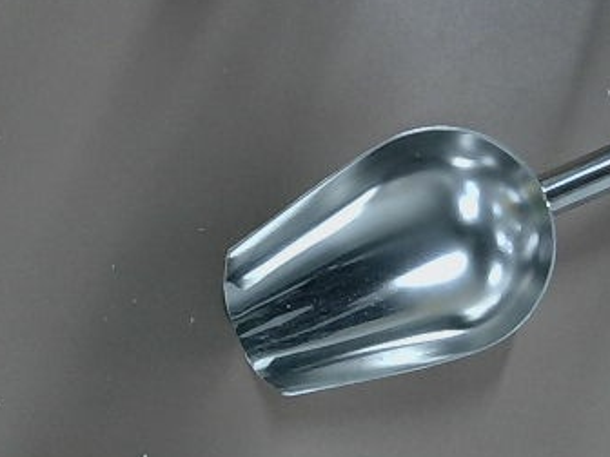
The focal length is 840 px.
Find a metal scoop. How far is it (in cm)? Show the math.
Pixel: (413, 260)
Opposite edges: (445, 127), (540, 298)
Size in pixels = sqrt((540 - 445)**2 + (298 - 127)**2) = 196 px
Actual size ~ 8.2 cm
Depth = focal length * actual size / size in pixels = 840 * 8.2 / 196 = 35.1 cm
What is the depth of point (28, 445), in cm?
37.5
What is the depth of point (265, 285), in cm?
37.0
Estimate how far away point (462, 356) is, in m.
0.35
